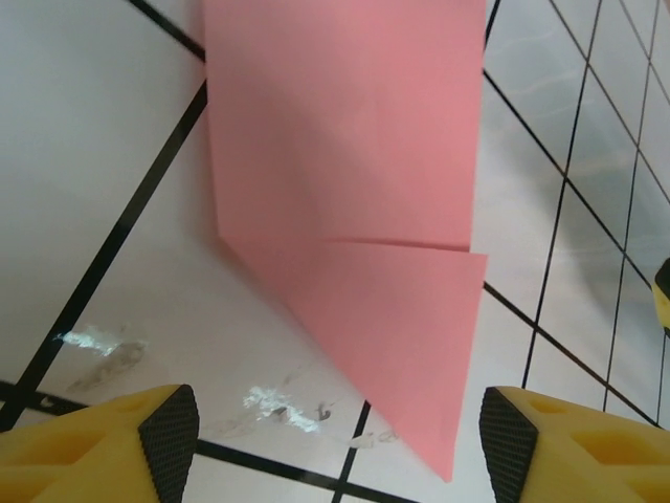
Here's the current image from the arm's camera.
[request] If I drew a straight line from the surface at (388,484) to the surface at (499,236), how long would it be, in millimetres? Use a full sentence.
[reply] The surface at (388,484) and the surface at (499,236) sit about 127 mm from each other.
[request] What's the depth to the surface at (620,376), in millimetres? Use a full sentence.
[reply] The range from the camera to the surface at (620,376) is 287 mm.
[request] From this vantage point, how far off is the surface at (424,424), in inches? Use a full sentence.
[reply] Measured from the camera, the surface at (424,424) is 6.5 in away.
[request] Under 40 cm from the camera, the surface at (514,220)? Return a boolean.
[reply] true
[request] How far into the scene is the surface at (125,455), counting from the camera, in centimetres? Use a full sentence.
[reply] The distance from the camera to the surface at (125,455) is 6.6 cm.
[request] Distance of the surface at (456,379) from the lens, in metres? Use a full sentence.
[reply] The surface at (456,379) sits 0.168 m from the camera.
